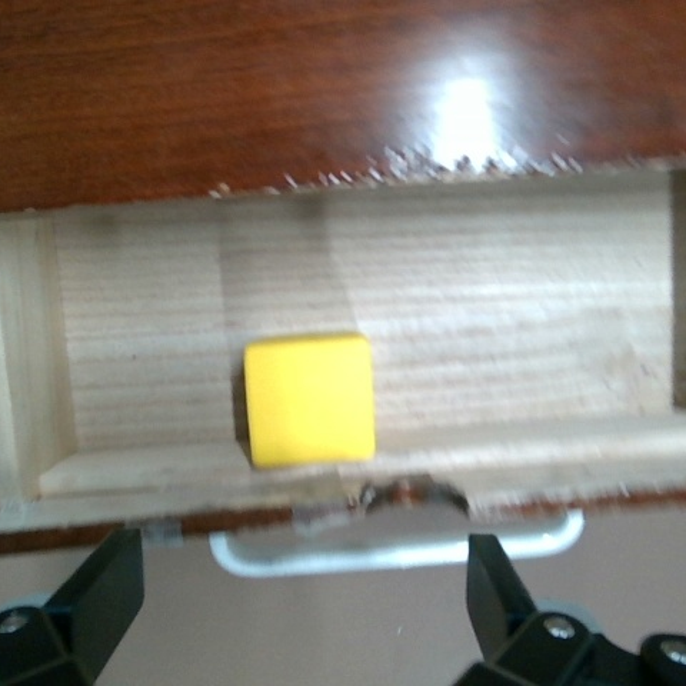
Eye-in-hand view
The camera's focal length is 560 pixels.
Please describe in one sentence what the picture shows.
The picture shows a yellow block with rounded corners inside a pulled-out wooden drawer with a pale handle, with the two dark fingers of a gripper visible at the lower edge.
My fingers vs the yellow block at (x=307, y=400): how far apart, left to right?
Best guess: 4mm left.
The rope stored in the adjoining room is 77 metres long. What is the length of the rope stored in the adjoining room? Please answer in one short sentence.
The rope is 77 metres long.
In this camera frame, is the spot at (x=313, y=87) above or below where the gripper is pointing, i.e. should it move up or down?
Head up to aim at the spot at (x=313, y=87).
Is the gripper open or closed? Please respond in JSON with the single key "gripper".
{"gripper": "open"}
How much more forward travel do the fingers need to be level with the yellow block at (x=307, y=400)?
Approximately 58mm.
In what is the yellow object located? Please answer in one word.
Drawer
